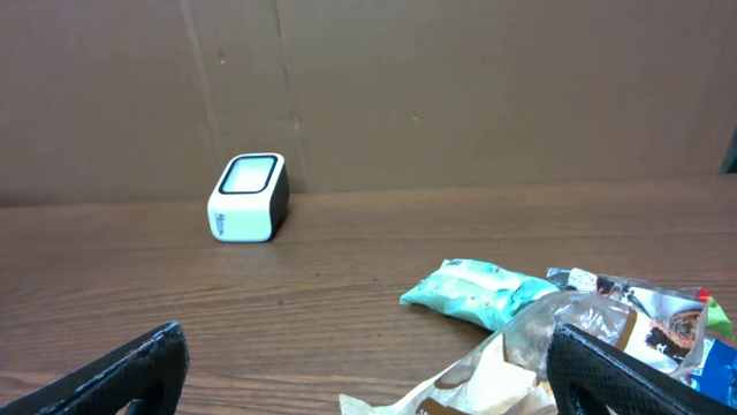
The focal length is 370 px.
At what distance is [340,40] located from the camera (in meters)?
0.565

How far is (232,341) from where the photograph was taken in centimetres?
35.2

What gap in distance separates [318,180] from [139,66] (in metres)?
0.346

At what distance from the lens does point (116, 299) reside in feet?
1.407

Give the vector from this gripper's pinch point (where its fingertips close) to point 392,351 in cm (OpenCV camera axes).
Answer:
(2.4, 9.2, 23.2)

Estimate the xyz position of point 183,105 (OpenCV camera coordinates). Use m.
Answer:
(-0.307, -0.170, 0.629)

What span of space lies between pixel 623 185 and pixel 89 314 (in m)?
0.743

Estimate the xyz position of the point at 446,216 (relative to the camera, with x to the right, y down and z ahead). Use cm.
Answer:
(11.7, 1.5, 53.8)

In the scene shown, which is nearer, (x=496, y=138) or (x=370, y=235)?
(x=370, y=235)

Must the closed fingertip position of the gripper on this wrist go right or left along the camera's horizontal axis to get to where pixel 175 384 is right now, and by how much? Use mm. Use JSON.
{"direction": "left", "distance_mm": 46}

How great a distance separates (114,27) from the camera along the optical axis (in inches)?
23.06

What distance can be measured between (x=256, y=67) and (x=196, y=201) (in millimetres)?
261

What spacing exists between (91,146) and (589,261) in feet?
2.666

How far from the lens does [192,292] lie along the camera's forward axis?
429mm

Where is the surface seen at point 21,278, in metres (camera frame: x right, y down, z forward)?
(-0.455, 0.096, 0.489)

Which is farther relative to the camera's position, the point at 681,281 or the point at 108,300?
the point at 108,300

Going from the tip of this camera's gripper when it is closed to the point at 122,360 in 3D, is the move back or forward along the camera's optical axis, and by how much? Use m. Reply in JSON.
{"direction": "back", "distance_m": 0.023}

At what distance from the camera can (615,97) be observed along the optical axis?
562mm

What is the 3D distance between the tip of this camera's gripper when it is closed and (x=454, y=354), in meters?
0.252

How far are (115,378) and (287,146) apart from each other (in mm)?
595

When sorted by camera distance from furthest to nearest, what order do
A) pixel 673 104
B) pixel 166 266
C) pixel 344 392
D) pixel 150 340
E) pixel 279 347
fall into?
pixel 673 104 → pixel 166 266 → pixel 279 347 → pixel 344 392 → pixel 150 340

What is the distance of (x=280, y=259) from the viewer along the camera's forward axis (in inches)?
18.61

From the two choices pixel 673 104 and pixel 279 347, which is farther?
pixel 673 104

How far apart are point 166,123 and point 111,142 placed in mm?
120

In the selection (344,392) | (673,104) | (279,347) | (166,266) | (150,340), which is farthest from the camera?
(673,104)

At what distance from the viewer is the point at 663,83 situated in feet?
1.796

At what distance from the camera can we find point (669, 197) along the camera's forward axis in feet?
1.737
